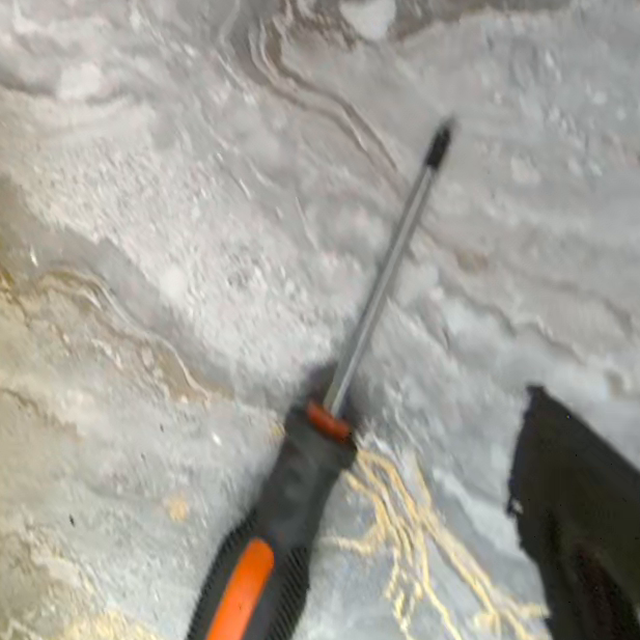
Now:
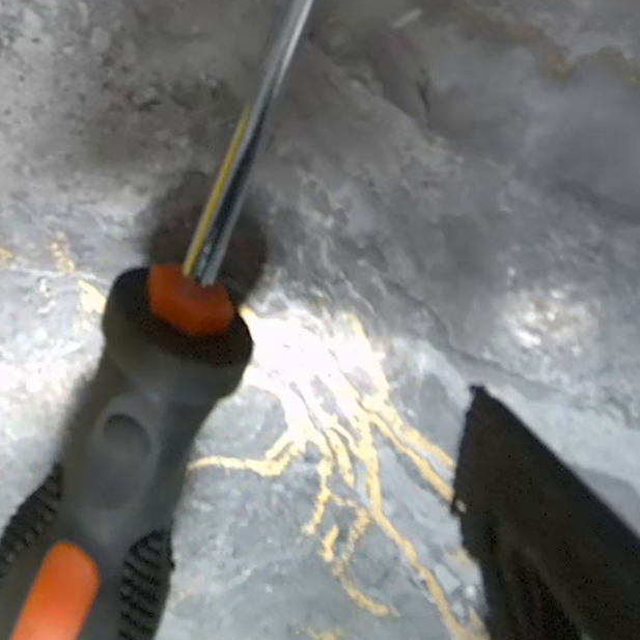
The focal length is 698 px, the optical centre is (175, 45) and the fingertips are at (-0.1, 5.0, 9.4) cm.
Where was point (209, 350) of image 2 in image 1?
[339, 439]
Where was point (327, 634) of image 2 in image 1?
out of view
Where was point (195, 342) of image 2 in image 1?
[332, 435]
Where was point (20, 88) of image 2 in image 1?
[247, 306]
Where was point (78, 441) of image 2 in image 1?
[264, 494]
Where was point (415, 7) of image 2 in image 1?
[440, 289]
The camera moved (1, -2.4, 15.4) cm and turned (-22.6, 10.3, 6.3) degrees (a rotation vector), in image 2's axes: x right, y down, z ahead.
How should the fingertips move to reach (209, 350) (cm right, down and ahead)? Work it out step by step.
Same point in image 1: (339, 439)
Lens distortion: small, but non-square pixels can throw off triangulation
Depth by eye ≈ 10.7 cm
Right of the camera ≈ 0.5 cm
Down from the camera ≈ 4.4 cm
Offset = (right, down, depth) - fingertips = (0.5, 4.4, 10.7) - (-0.1, 5.0, 9.4) = (0.6, -0.6, 1.3) cm
Between the fingers? maybe
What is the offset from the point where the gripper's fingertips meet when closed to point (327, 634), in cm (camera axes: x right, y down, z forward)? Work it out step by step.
Same point in image 1: out of view, so can't triangulate
Depth by eye ≈ 13.2 cm
Right of the camera ≈ 2.9 cm
Down from the camera ≈ 10.5 cm
Offset = (right, down, depth) - fingertips = (2.9, 10.5, 13.2) - (-0.1, 5.0, 9.4) = (3.0, 5.5, 3.8) cm
Between the fingers? no
